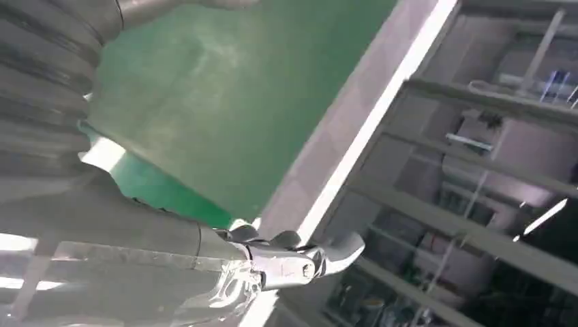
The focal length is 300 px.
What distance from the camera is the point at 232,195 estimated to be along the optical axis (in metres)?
0.63

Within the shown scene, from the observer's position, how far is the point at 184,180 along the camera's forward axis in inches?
20.35

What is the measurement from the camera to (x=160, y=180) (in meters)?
0.49
